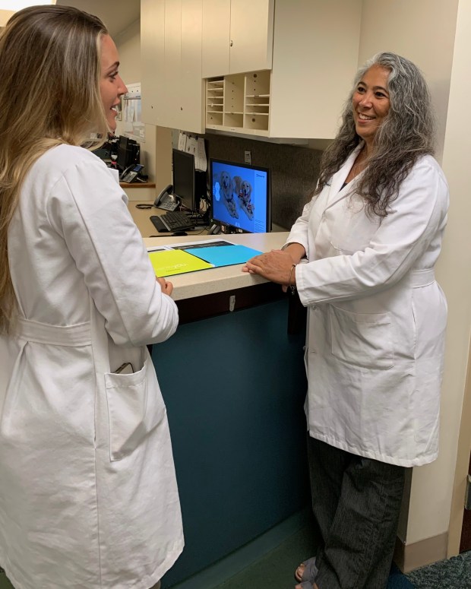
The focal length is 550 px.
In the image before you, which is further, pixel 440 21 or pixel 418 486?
pixel 418 486

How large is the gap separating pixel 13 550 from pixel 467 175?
1.33m

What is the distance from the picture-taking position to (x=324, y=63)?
5.74ft

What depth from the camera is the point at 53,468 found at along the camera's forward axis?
3.08 ft

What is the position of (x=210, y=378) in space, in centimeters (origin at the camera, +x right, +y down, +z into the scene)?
(-6, 21, 139)

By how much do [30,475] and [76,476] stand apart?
0.08 metres

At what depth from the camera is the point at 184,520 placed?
1.44 meters

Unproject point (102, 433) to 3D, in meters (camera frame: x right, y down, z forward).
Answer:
(-0.23, 0.24, 0.94)

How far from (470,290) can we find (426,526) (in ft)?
2.40

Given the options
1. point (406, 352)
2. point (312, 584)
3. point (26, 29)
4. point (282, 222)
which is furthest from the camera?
point (282, 222)

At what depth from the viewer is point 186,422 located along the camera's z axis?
1369mm

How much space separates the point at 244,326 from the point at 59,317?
2.02 feet

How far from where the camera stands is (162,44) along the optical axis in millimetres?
2811

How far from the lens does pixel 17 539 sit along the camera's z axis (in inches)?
39.4

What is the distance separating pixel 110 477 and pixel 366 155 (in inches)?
37.4

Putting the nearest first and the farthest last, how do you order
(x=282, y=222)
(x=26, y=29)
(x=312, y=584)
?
(x=26, y=29) → (x=312, y=584) → (x=282, y=222)

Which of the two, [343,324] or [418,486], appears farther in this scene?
[418,486]

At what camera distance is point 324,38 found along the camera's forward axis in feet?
5.64

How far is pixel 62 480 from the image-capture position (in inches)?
37.2

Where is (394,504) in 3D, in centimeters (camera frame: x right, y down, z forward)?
(41, 54, 140)

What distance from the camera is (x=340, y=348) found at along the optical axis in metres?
1.34

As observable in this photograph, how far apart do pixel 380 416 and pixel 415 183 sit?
558mm

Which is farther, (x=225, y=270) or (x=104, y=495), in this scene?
(x=225, y=270)
